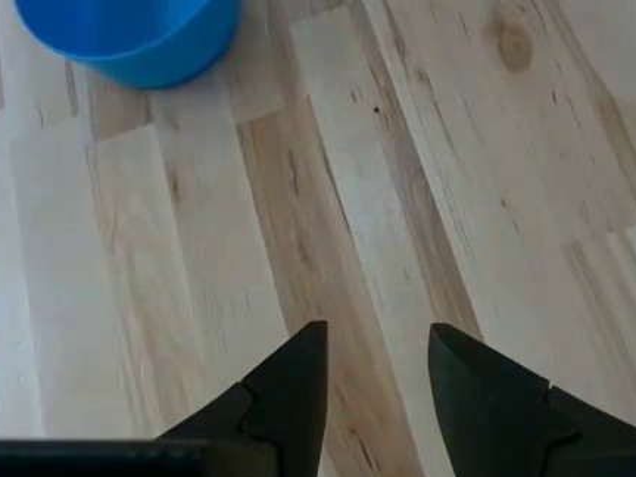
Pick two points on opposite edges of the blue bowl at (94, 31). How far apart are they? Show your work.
Real size ≈ 9.3 cm
Edge pixels: (44, 44), (228, 44)
Size in the image = 228 − 44 = 184 px
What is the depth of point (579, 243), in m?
0.23
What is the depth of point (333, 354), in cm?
23.1
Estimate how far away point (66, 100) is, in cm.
28.5
